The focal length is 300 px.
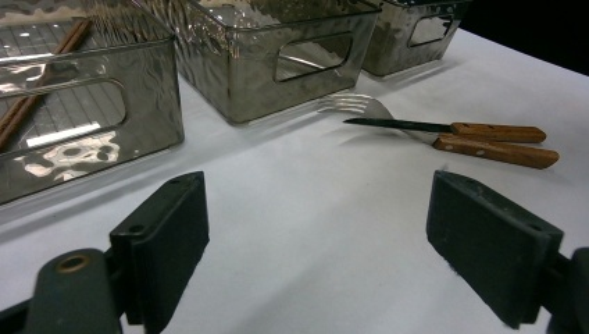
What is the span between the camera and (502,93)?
360 millimetres

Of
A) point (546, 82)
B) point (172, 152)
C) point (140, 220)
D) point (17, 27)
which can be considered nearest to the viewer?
point (140, 220)

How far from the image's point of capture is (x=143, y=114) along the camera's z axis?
0.596 ft

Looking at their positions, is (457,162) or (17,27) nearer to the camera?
(457,162)

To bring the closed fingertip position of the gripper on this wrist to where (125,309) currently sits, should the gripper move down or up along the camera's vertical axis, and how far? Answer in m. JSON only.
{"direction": "down", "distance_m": 0.023}

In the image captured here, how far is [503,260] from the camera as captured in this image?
65 mm

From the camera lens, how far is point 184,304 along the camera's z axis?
5.54 inches

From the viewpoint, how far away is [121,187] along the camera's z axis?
184 millimetres

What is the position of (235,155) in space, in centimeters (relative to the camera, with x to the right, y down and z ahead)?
(-4.3, -0.9, 21.9)

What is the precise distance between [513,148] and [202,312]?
0.263 m

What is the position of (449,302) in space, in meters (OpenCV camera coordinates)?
(0.082, 0.072, 0.159)

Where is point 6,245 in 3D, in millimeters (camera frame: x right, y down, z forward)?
(-143, 39, 148)

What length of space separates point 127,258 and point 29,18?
39.2 centimetres

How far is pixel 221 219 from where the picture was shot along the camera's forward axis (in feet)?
0.584

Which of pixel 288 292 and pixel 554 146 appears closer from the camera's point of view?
pixel 288 292

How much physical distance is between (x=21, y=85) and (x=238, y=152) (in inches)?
4.81

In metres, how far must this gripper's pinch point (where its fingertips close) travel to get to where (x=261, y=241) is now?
0.073

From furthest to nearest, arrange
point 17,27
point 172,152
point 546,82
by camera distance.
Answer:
point 546,82
point 17,27
point 172,152

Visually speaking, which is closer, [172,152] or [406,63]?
[172,152]

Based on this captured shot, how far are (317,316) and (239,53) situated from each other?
16.3 centimetres

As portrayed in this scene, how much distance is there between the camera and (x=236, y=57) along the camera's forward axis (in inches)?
7.87

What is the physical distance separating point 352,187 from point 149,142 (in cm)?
13.9

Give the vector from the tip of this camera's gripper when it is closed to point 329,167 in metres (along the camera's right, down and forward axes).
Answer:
(0.016, -0.007, 0.110)

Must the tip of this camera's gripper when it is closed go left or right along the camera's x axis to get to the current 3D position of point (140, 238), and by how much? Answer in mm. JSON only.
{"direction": "left", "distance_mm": 41}

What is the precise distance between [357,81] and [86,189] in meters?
0.267

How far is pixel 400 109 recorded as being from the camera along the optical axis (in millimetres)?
300

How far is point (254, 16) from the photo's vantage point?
1.382 feet
